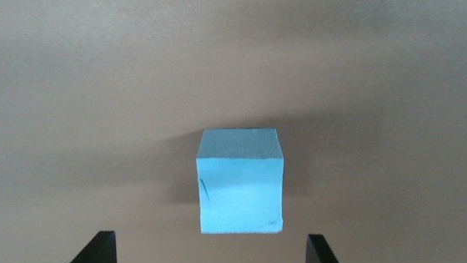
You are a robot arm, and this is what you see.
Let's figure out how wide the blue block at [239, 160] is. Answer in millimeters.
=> Around 55 millimeters
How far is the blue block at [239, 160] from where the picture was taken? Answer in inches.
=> Around 8.2 inches
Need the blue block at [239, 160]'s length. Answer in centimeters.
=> Around 7.9 centimeters
